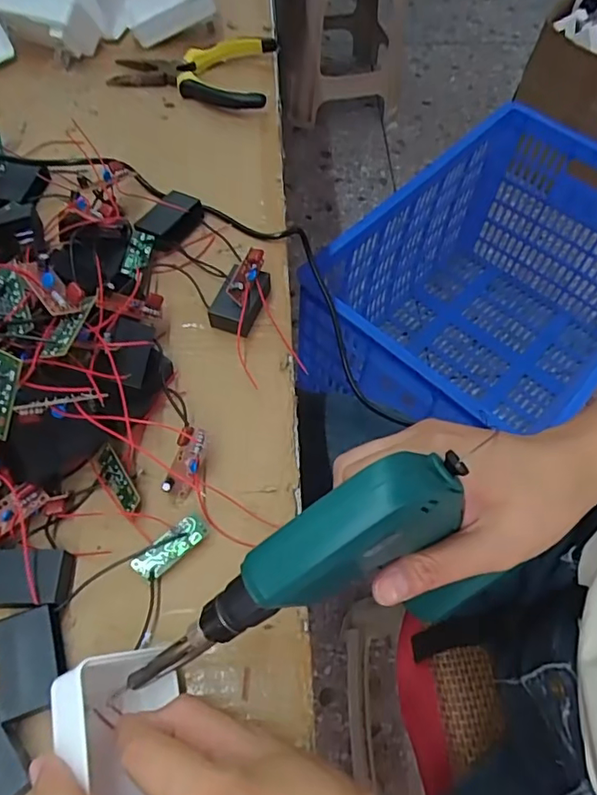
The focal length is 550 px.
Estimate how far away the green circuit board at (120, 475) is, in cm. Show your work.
Endpoints: (101, 450), (138, 511)
Actual span ≈ 4.2 cm
Apparent span = √((138 − 101)² + (511 − 450)²) = 71 px
Distance from the camera = focal length × actual span / apparent span = 550 × 4.2 / 71 = 32.5 cm
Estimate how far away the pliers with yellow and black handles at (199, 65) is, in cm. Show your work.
Endpoints: (107, 84), (277, 43)
Actual span ≈ 16.7 cm
Apparent span = √((277 − 107)² + (84 − 43)²) = 175 px
Distance from the camera = focal length × actual span / apparent span = 550 × 16.7 / 175 = 52.5 cm
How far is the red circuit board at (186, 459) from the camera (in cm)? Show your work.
Endpoints: (199, 429), (174, 497)
Actual span ≈ 4.4 cm
Apparent span = √((199 − 174)² + (497 − 429)²) = 72 px
Distance from the camera = focal length × actual span / apparent span = 550 × 4.4 / 72 = 33.6 cm
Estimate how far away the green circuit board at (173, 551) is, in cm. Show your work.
Endpoints: (138, 574), (204, 521)
Actual span ≈ 4.8 cm
Apparent span = √((204 − 138)² + (574 − 521)²) = 85 px
Distance from the camera = focal length × actual span / apparent span = 550 × 4.8 / 85 = 31.1 cm
